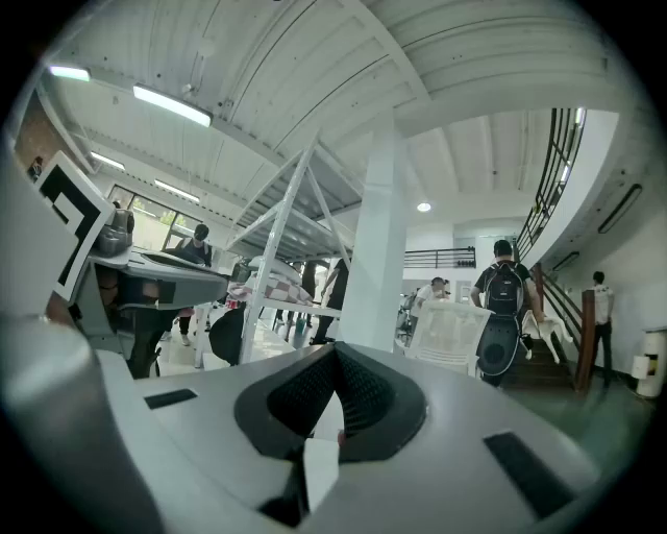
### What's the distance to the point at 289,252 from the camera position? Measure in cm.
147.2 centimeters

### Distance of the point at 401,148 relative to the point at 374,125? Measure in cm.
43.0 centimeters

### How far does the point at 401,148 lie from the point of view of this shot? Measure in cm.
102.0 centimeters

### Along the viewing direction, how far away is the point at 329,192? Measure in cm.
112.4 centimeters

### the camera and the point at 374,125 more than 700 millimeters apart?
yes

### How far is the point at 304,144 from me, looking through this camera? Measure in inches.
66.1 inches

